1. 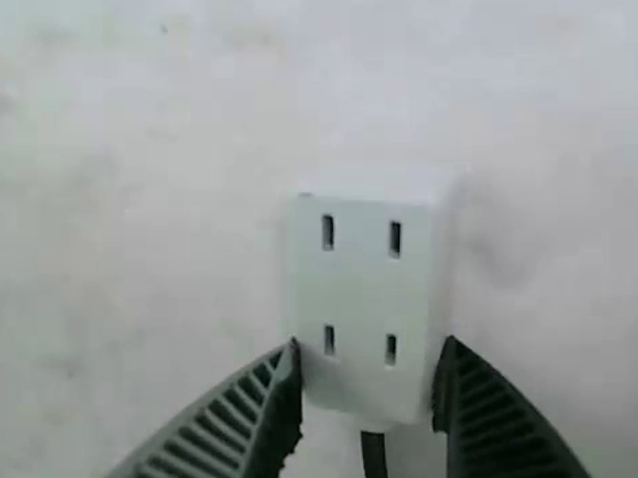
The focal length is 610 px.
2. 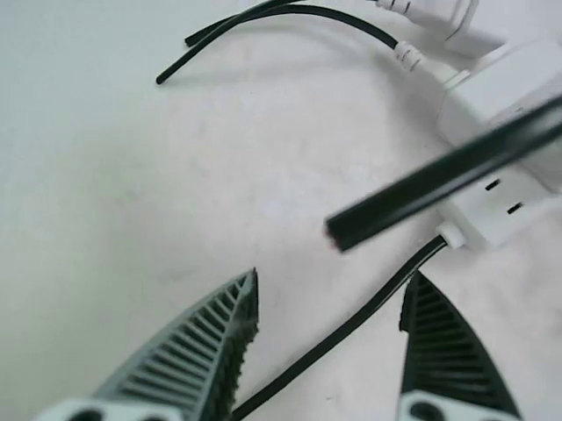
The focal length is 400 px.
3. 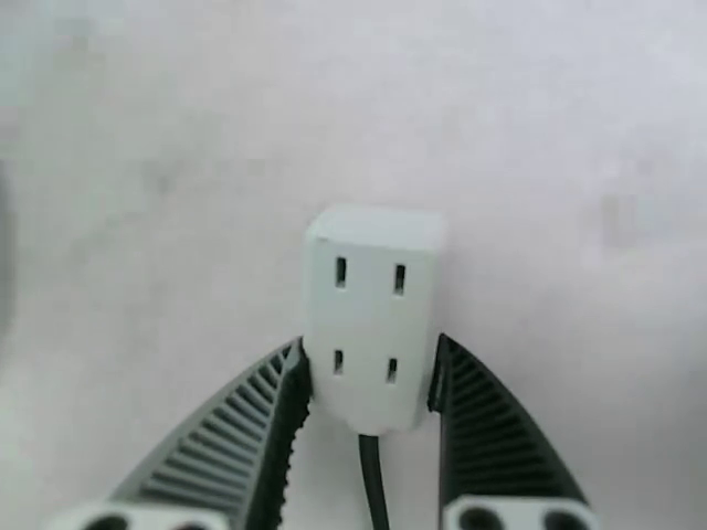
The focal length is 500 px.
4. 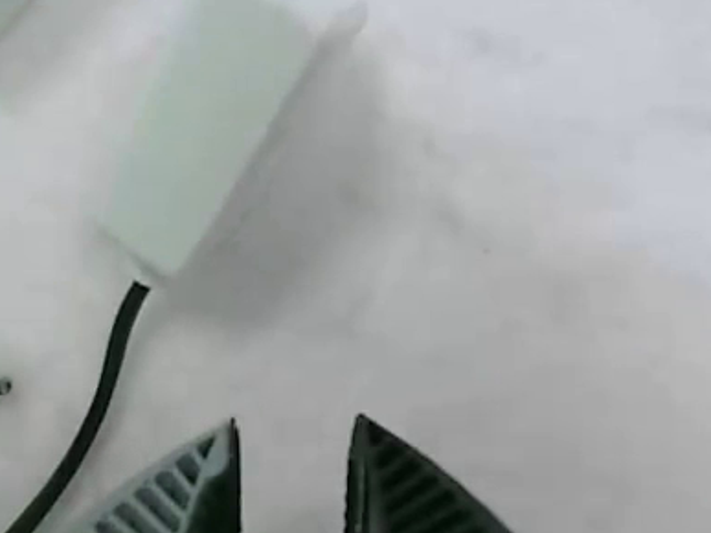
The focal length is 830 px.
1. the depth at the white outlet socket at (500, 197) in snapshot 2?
139 mm
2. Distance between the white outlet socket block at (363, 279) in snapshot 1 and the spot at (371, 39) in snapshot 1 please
44 mm
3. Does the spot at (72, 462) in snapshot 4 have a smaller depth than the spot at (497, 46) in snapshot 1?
no
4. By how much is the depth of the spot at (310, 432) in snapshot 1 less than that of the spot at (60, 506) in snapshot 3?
22 mm
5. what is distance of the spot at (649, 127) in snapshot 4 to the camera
142 mm
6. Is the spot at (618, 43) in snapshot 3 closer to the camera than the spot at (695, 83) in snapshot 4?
yes
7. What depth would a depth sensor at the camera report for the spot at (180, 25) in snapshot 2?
203 mm
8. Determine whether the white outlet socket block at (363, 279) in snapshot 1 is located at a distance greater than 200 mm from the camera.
no
